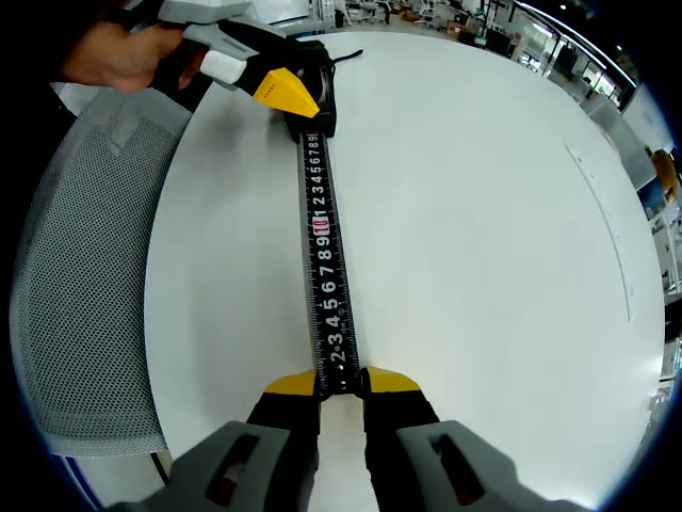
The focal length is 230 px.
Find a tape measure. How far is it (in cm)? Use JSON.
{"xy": [330, 312], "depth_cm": 12.2}
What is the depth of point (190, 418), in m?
0.113
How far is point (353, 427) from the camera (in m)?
0.113
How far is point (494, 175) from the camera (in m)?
0.166
